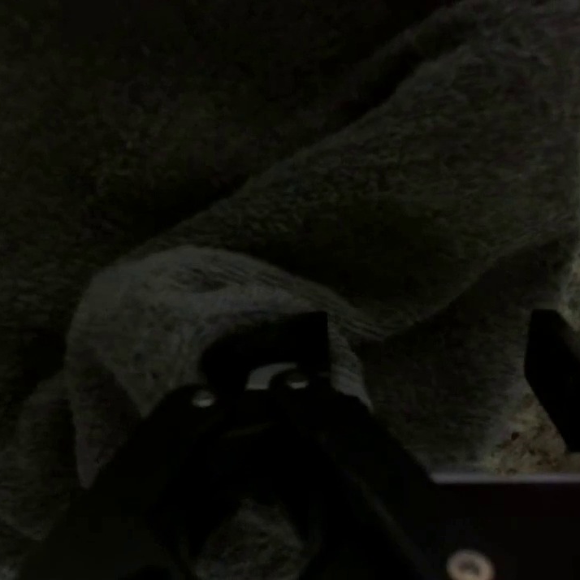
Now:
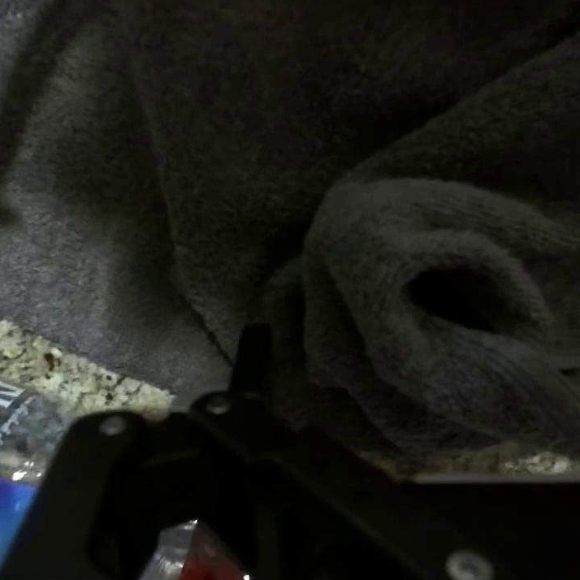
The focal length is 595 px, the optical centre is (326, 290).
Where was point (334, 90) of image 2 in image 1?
[95, 170]
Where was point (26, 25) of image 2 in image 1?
out of view
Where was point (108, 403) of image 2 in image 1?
out of view
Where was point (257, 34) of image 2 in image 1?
out of view
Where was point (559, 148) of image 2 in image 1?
[354, 241]
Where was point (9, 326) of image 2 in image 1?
out of view
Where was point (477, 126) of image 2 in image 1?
[260, 215]
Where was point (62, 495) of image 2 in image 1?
on the gripper
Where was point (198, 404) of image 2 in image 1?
on the gripper
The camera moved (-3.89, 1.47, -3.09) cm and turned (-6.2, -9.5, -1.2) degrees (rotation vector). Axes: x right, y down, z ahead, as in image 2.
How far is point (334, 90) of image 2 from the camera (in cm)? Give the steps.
Match in image 1: (95, 170)
Lens distortion: small
Without the rotation = (95, 170) rotated by (6.2, 9.5, 1.2) degrees = (201, 105)
Parallax in x = 201 − 334 = -133 px
Pixels from centre = 201 − 326 = -125 px
Depth = (focal length × move right − pixels from centre × move ahead) / parallax = (595 × (-3.89) − (-125) × (-3.09)) / (-133) = (-2314.55 − 386.25) / (-133) = -2700.8 / (-133) = 20.3 cm
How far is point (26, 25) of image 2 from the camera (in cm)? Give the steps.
Match in image 1: out of view, so can't triangulate
Depth ≈ 20.4 cm
